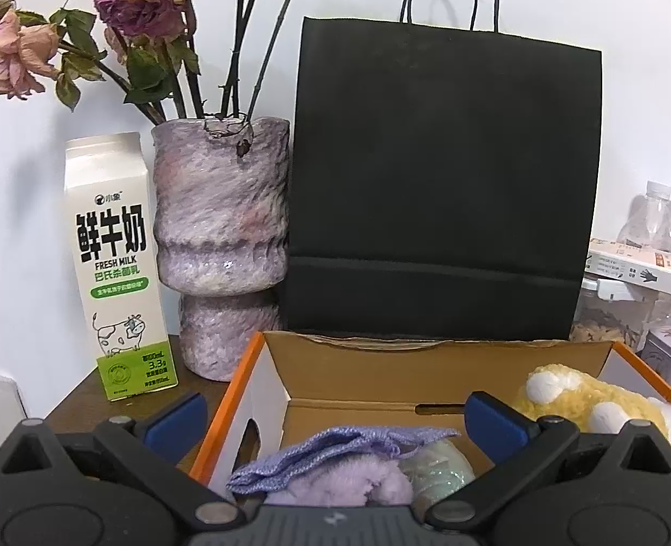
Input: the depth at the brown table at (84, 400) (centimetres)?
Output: 32 cm.
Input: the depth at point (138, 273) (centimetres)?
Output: 31 cm.
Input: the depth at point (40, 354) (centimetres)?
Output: 53 cm.
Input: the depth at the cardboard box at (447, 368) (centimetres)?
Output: 32 cm.
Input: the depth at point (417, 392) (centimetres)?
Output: 33 cm.
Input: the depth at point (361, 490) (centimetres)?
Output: 16 cm.
